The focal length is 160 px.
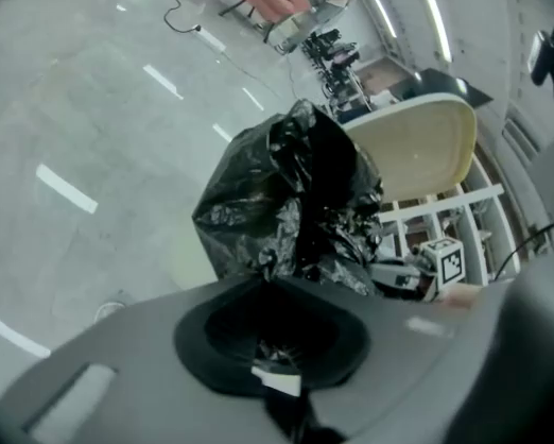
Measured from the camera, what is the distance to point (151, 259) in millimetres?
345

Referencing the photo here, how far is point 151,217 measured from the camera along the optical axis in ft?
1.158

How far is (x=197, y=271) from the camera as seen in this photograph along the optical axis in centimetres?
44.7

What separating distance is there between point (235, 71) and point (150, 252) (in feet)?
3.271

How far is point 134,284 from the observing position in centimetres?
30.4

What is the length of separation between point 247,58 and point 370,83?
5.169 metres

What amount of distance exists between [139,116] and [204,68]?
45.1 cm

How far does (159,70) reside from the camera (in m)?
0.334

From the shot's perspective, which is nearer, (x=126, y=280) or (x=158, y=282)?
(x=126, y=280)

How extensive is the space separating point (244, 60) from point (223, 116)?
2.152 feet

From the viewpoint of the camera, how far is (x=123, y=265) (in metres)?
0.289

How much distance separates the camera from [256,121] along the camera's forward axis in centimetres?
74.8

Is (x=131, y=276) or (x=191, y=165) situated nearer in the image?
(x=131, y=276)

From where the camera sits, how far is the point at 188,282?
420mm

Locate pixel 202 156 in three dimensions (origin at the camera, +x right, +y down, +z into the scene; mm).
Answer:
(-259, -222, 487)

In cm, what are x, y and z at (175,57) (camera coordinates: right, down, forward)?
(-41.8, -67.3, 37.5)

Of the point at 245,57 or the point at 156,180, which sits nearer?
the point at 156,180
